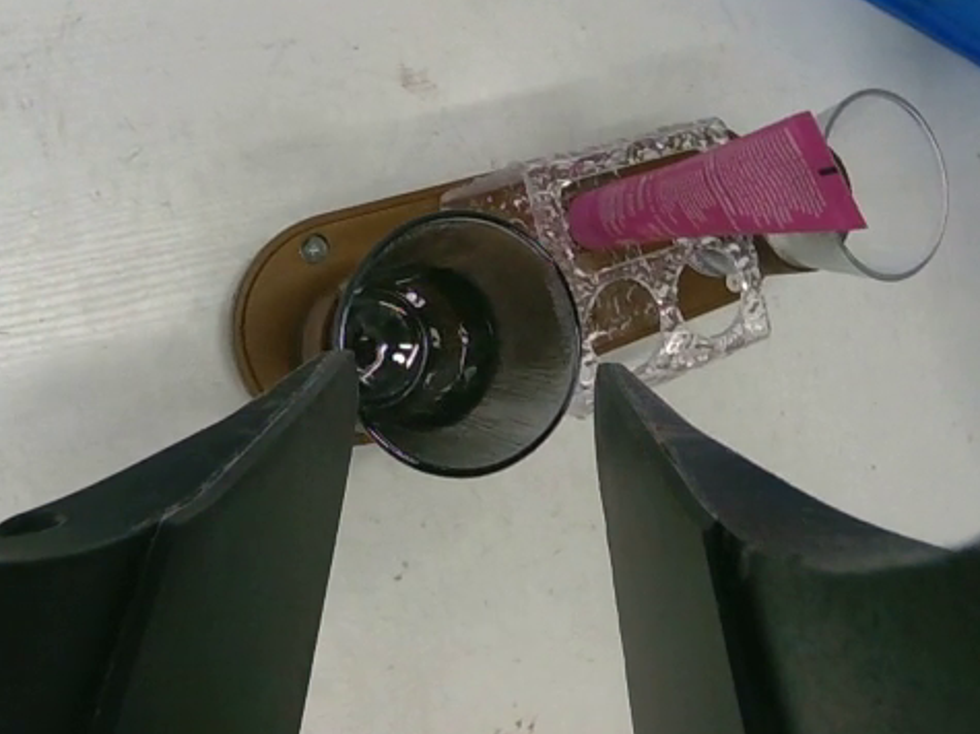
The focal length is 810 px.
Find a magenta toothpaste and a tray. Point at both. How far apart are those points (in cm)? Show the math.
Magenta toothpaste: at (710, 184), depth ≈ 30.2 cm
Tray: at (279, 297), depth ≈ 33.2 cm
Difference in the image plane ≈ 17.4 cm
Depth difference = 33.2 - 30.2 = 3.0 cm
Total distance = sqrt(difference in the image plane^2 + depth difference^2) = sqrt(17.4^2 + 3.0^2) = 17.7 cm
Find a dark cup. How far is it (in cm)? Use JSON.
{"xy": [456, 343], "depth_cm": 30.7}
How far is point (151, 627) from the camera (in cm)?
6.7
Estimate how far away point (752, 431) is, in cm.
47.9
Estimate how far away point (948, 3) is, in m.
0.534
